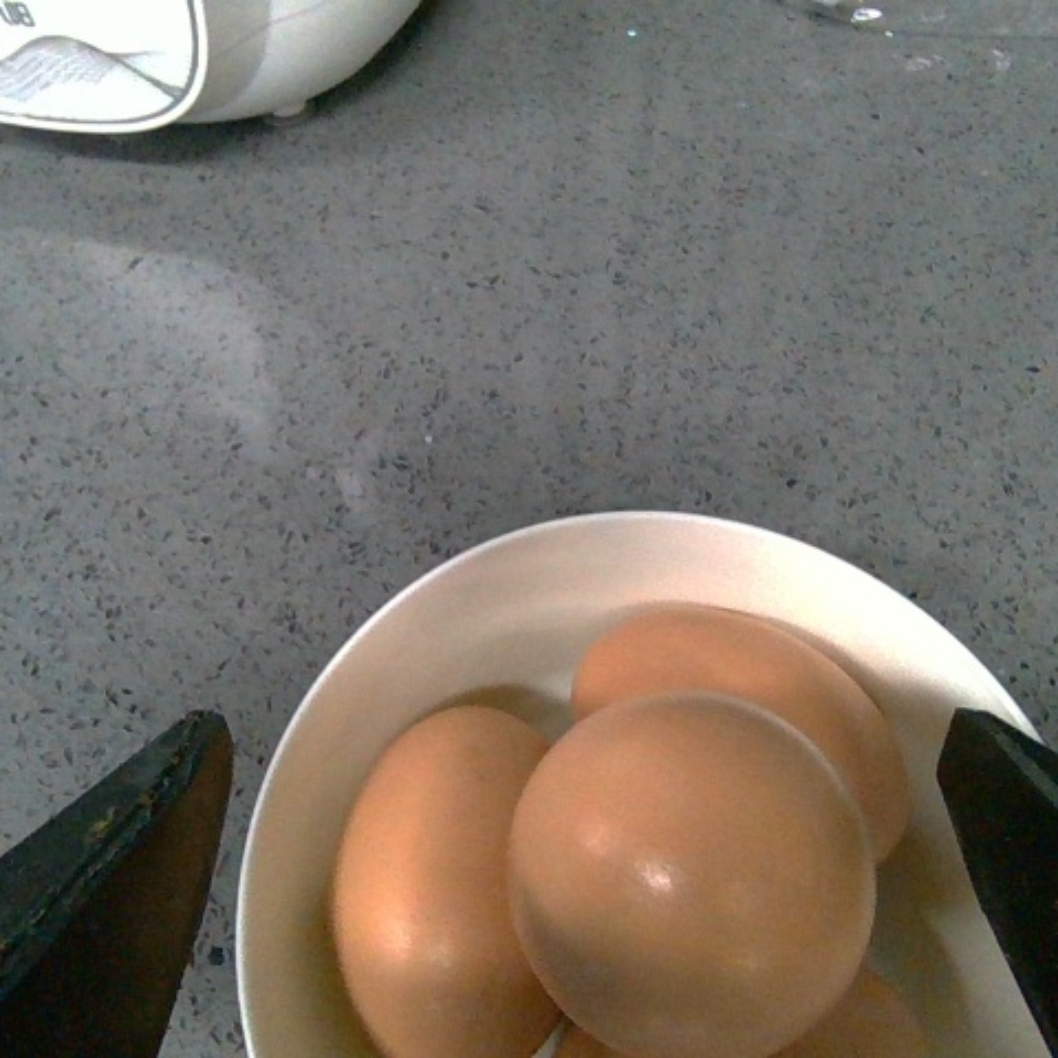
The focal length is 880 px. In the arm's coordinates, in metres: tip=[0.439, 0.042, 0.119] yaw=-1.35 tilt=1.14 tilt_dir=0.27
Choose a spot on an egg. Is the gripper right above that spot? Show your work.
Egg: at (437, 975)
Spot straight below the gripper: (564, 736)
Error right in the image ≈ -0.020 m
Error up in the image ≈ -0.019 m
Image right, in the arm's axes = (cos(yaw), sin(yaw)) = (cos(-1.35), sin(-1.35)) = (0.219, -0.976)
Image up, in the arm's axes = (-sin(yaw), cos(yaw)) = (0.976, 0.219)
Move = error right * image right + error up * image up = -0.020 * (0.219, -0.976) + (-0.019) * (0.976, 0.219) = (-0.023, 0.015) m
Target = tip + move = (0.439, 0.042) + (-0.023, 0.015) = (0.416, 0.057) m
Length of the move = sqrt((-0.023)^2 + 0.015^2) = 0.027 m
Lined up (within 0.02 m)? 0.027 >= 0.02, so no
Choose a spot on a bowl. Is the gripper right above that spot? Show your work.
Bowl: at (510, 611)
Spot straight below the gripper: (564, 736)
Error right in the image ≈ -0.009 m
Error up in the image ≈ 0.039 m
Image right, in the arm's axes = (cos(yaw), sin(yaw)) = (cos(-1.35), sin(-1.35)) = (0.219, -0.976)
Image up, in the arm's axes = (-sin(yaw), cos(yaw)) = (0.976, 0.219)
Move = error right * image right + error up * image up = -0.009 * (0.219, -0.976) + 0.039 * (0.976, 0.219) = (0.036, 0.017) m
Target = tip + move = (0.439, 0.042) + (0.036, 0.017) = (0.475, 0.059) m
Length of the move = sqrt(0.036^2 + 0.017^2) = 0.040 m
Lined up (within 0.02 m)? 0.040 >= 0.02, so no
